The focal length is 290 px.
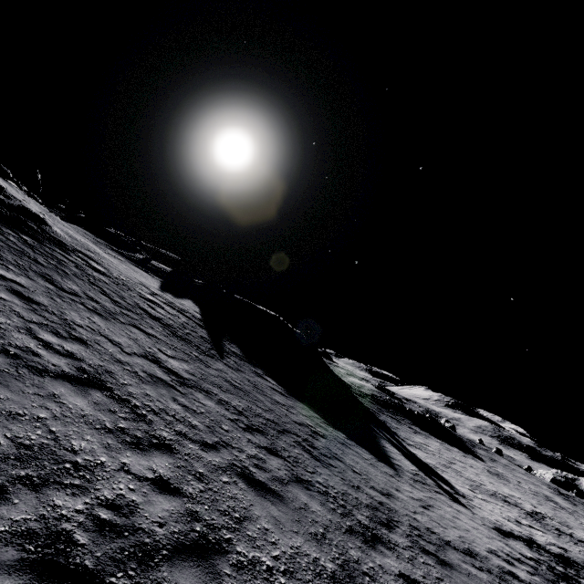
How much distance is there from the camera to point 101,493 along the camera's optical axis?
4.11 m

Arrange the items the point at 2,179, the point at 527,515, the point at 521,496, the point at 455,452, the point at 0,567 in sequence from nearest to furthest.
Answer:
the point at 0,567
the point at 527,515
the point at 2,179
the point at 521,496
the point at 455,452

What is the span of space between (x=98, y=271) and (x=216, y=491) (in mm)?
15920

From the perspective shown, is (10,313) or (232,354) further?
(232,354)

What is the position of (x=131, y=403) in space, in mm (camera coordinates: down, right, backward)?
(2520, -3610, -6582)

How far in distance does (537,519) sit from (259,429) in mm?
24803

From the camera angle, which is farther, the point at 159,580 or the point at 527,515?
the point at 527,515

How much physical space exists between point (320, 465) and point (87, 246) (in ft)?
75.5

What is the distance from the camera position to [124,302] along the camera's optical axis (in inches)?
556

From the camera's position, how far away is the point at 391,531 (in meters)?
8.18

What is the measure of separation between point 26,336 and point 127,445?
3772mm

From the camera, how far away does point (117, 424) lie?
222 inches

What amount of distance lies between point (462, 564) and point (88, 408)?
11034 millimetres

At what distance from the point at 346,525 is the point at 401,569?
1436mm

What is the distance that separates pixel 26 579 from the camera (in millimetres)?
2801

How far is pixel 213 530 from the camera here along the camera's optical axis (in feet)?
15.2

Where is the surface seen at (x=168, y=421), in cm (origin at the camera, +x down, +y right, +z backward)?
(301, -288, -680)

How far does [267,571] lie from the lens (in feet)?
14.8

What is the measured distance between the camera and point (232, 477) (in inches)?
245

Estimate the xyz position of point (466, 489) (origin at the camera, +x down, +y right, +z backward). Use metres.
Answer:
(13.13, 11.61, -19.41)

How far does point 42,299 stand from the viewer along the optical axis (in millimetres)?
8930

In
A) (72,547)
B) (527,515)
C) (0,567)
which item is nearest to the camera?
(0,567)

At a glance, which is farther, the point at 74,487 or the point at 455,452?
the point at 455,452
